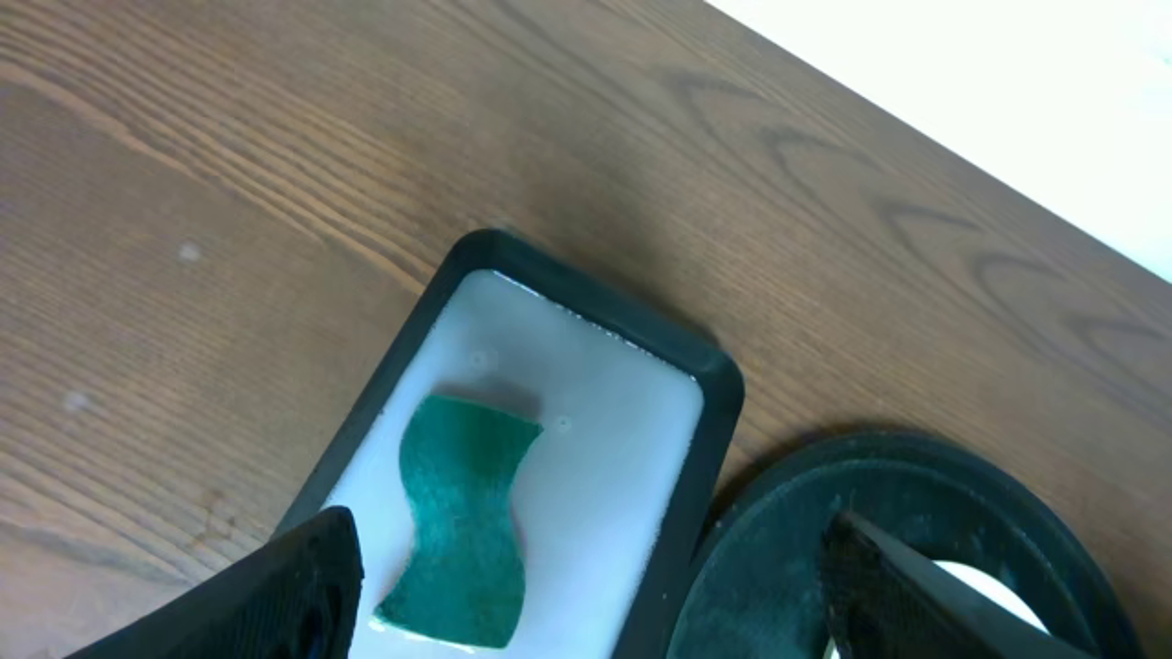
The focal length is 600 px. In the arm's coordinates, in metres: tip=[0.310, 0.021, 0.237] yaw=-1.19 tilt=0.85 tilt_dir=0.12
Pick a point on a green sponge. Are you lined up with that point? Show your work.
Green sponge: at (453, 601)
Going straight down, the gripper lands at: (459, 543)
Offset right in the picture: about -0.001 m
Offset up in the picture: about -0.025 m
Picture right, in the arm's axes = (cos(yaw), sin(yaw)) = (cos(-1.19), sin(-1.19)) = (0.372, -0.928)
Picture up, in the arm's axes = (-sin(yaw), cos(yaw)) = (0.928, 0.372)
Move = offset right * picture right + offset up * picture up = -0.001 * (0.372, -0.928) + (-0.025) * (0.928, 0.372) = (-0.024, -0.008) m
Goal = tip + move = (0.310, 0.021) + (-0.024, -0.008) = (0.286, 0.013) m
Length of the move = sqrt((-0.024)^2 + (-0.008)^2) = 0.025 m
Lined up (within 0.02 m)? 0.025 >= 0.02, so no
